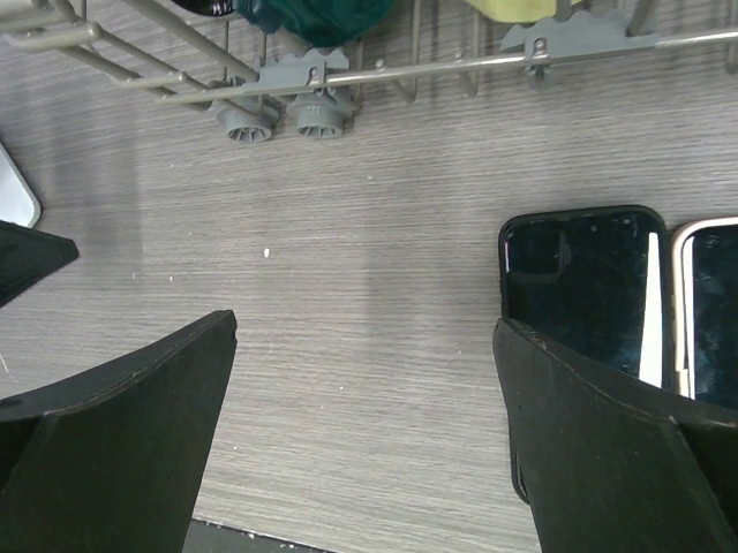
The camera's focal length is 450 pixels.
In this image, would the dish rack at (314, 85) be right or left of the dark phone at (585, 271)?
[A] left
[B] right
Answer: [A] left
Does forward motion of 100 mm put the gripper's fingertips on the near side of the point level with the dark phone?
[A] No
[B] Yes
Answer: [A] No
